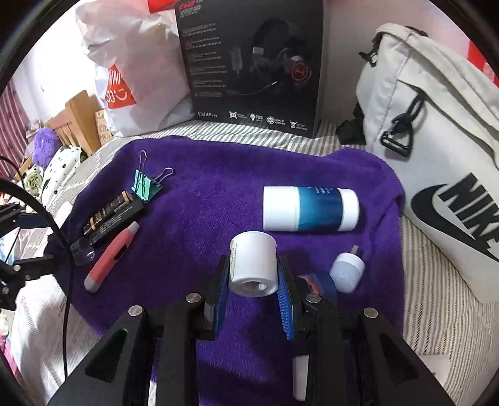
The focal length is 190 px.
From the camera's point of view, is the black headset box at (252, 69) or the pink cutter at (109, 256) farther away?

The black headset box

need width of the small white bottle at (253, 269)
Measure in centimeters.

2.8 cm

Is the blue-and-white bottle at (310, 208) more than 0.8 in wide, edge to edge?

Yes

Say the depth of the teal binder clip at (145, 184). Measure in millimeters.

189 mm

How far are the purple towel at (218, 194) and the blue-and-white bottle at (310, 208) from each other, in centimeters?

9.6 cm

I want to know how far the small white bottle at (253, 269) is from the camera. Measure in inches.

4.0 in

